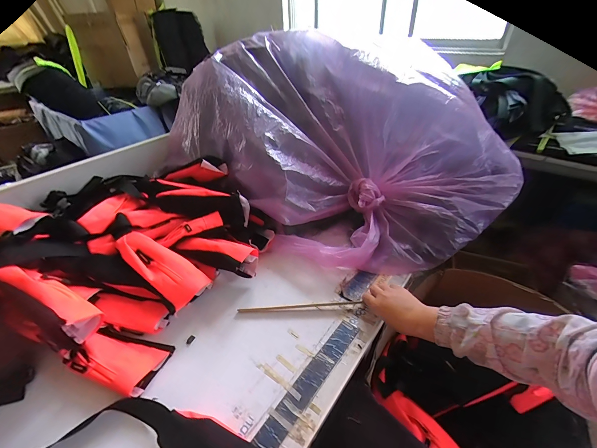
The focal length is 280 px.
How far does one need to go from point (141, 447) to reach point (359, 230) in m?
0.57

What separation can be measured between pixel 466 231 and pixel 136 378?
0.75m

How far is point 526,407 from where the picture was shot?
2.244ft

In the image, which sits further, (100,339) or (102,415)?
(100,339)

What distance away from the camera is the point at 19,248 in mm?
555

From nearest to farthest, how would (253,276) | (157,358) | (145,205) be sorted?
(157,358), (253,276), (145,205)

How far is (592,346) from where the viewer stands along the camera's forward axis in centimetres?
29.9

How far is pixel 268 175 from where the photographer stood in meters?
0.77

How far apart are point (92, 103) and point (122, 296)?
2.16 meters

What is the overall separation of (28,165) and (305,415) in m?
2.21

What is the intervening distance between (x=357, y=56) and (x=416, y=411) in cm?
101.7

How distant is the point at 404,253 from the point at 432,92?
1.418ft

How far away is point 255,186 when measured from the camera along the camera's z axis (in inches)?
31.83

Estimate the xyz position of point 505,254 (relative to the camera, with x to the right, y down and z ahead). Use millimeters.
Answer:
(991, 143, 1322)

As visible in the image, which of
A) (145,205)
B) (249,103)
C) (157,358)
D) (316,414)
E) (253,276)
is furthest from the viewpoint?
(249,103)

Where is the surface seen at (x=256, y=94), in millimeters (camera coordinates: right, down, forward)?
(-130, -407, 866)

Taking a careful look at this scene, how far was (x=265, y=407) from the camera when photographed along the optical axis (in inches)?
18.17

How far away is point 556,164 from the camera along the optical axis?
1.14 m

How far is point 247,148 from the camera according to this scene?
77.7 centimetres

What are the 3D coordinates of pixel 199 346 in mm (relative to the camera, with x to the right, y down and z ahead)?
(-197, 243, 548)

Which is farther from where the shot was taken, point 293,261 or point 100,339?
point 293,261

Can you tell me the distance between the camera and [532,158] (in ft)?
3.86

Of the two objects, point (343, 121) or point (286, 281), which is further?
point (343, 121)
